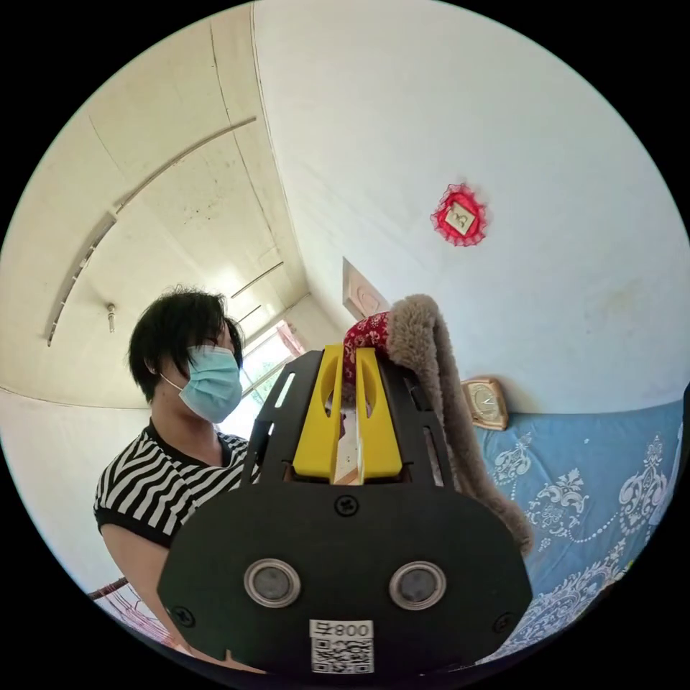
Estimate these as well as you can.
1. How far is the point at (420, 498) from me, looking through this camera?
That's 45 millimeters.
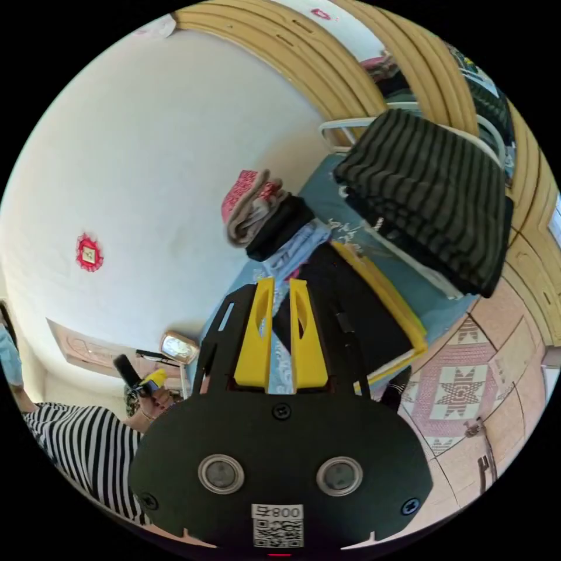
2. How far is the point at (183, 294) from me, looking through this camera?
That's 982 millimeters.
